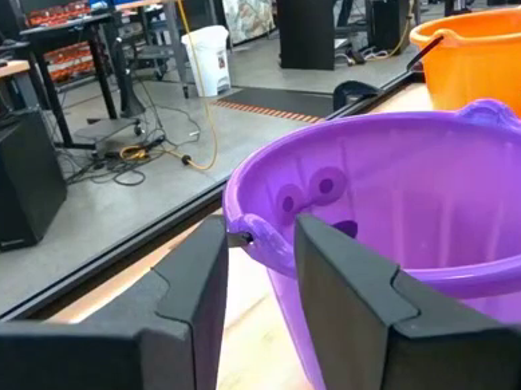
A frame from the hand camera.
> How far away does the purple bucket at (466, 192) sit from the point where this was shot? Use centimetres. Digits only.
25.6
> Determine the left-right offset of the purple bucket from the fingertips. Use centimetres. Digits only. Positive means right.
+13.5
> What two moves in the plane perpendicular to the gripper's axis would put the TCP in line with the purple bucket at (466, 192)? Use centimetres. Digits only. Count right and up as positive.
+13.5, -5.2
